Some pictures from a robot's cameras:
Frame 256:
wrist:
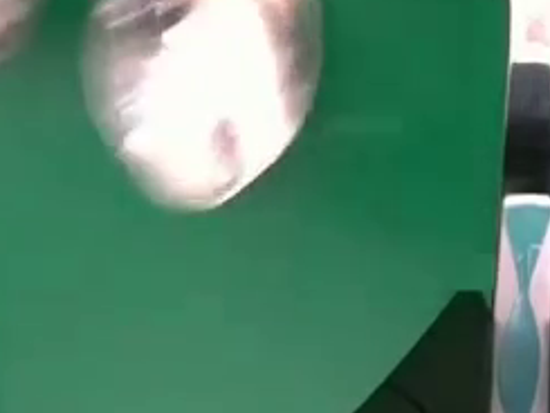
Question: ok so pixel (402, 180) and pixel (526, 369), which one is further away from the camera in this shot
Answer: pixel (402, 180)

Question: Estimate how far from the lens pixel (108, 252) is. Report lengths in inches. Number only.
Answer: 5.5

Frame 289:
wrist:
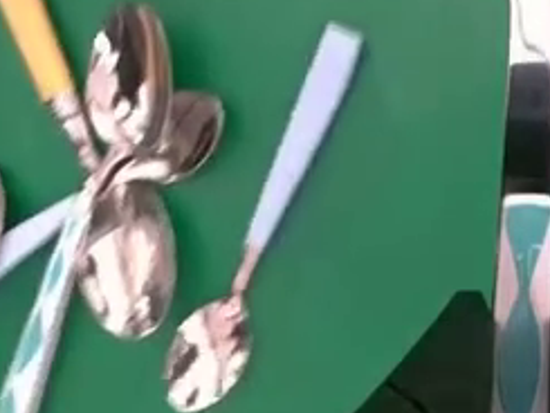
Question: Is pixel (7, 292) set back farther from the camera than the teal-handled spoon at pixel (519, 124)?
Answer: yes

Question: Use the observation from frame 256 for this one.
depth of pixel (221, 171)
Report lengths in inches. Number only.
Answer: 4.5

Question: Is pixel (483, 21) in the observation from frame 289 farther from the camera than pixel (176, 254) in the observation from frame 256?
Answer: yes

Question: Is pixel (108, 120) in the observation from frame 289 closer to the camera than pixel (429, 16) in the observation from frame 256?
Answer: no

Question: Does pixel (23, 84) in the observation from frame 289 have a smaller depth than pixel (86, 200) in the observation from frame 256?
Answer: no

